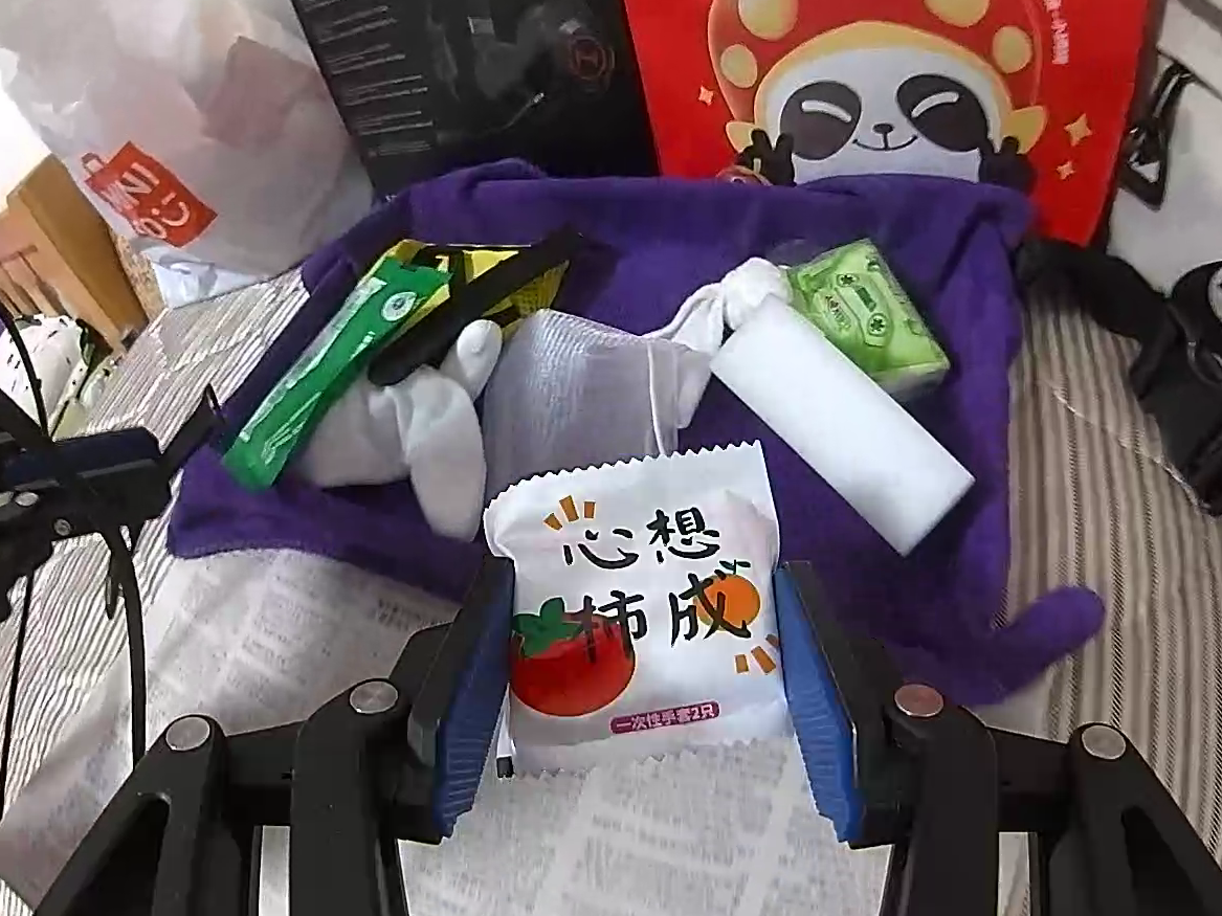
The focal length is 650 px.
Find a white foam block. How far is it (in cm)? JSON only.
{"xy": [863, 443], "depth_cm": 17.6}
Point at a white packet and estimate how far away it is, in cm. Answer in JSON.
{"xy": [642, 604], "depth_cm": 11.2}
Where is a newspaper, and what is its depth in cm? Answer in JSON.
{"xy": [676, 907], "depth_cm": 14.7}
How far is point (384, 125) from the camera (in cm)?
35.1
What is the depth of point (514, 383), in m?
0.250
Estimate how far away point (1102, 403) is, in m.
0.226
